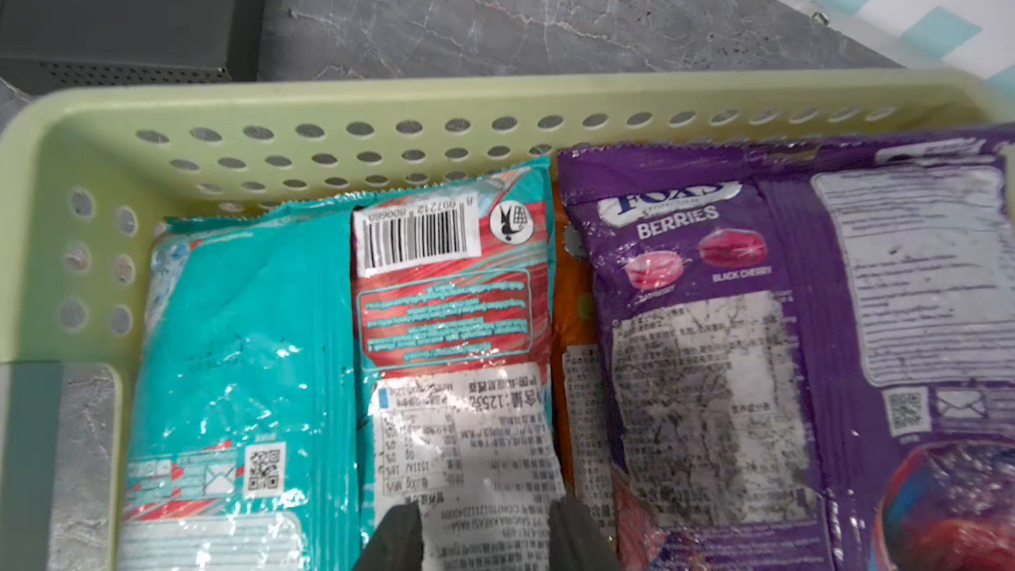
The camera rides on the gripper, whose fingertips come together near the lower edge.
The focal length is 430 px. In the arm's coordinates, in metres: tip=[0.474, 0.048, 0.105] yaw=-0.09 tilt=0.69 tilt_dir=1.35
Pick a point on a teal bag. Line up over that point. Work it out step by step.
Teal bag: at (239, 333)
Spot straight below the gripper: (481, 518)
Gap right in the picture ≈ -0.068 m
Gap up in the picture ≈ 0.044 m
Picture right, in the arm's axes = (cos(yaw), sin(yaw)) = (cos(-0.09), sin(-0.09)) = (0.996, -0.090)
Picture up, in the arm's axes = (-sin(yaw), cos(yaw)) = (0.090, 0.996)
Move = gap right * picture right + gap up * picture up = -0.068 * (0.996, -0.090) + 0.044 * (0.090, 0.996) = (-0.064, 0.050) m
Target = tip + move = (0.474, 0.048) + (-0.064, 0.050) = (0.410, 0.098) m
Distance to move = sqrt((-0.064)^2 + 0.050^2) = 0.081 m
Lined up before moving (within 0.02 m)? 0.081 >= 0.02, so no
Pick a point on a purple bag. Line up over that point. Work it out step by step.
Purple bag: at (809, 321)
Spot straight below the gripper: (481, 518)
Gap right in the picture ≈ 0.095 m
Gap up in the picture ≈ 0.049 m
Picture right, in the arm's axes = (cos(yaw), sin(yaw)) = (cos(-0.09), sin(-0.09)) = (0.996, -0.090)
Picture up, in the arm's axes = (-sin(yaw), cos(yaw)) = (0.090, 0.996)
Move = gap right * picture right + gap up * picture up = 0.095 * (0.996, -0.090) + 0.049 * (0.090, 0.996) = (0.099, 0.040) m
Target = tip + move = (0.474, 0.048) + (0.099, 0.040) = (0.573, 0.088) m
Distance to move = sqrt(0.099^2 + 0.040^2) = 0.107 m
Lined up before moving (within 0.02 m)? 0.107 >= 0.02, so no
